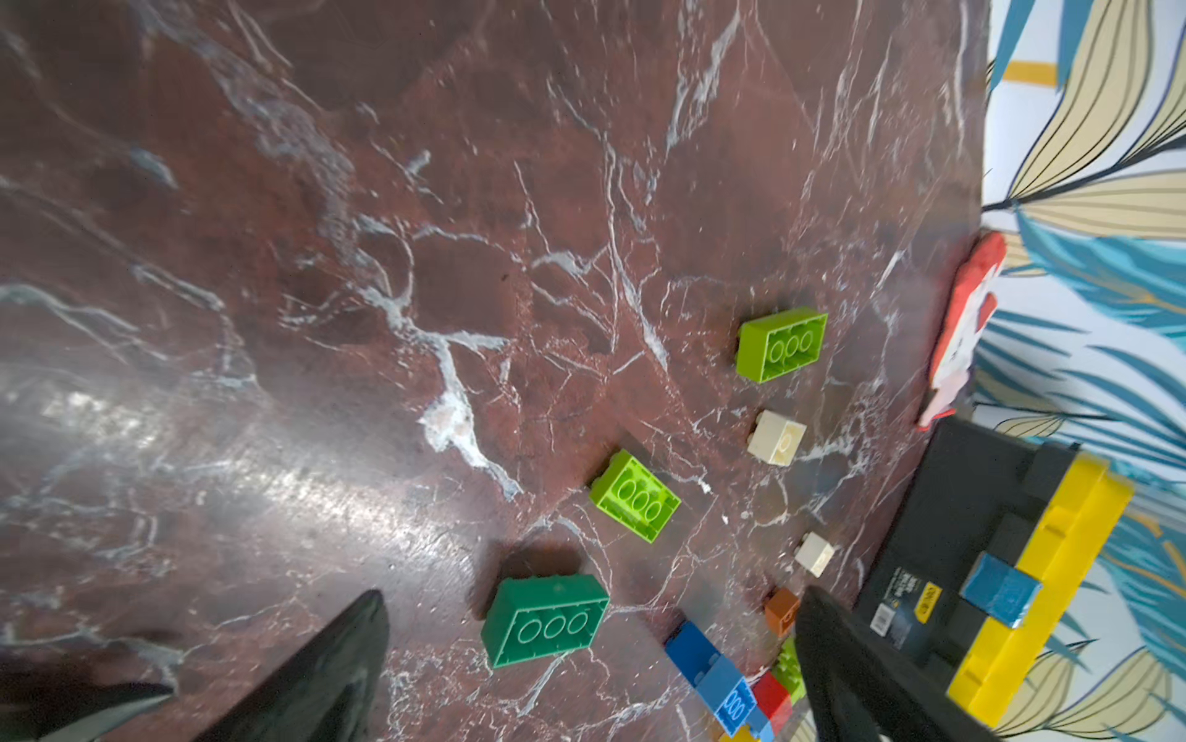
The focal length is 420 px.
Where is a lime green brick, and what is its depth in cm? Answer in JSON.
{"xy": [632, 496], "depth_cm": 24.0}
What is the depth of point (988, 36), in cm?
32.8
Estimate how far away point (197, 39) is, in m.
0.104
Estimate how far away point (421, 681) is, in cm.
21.1
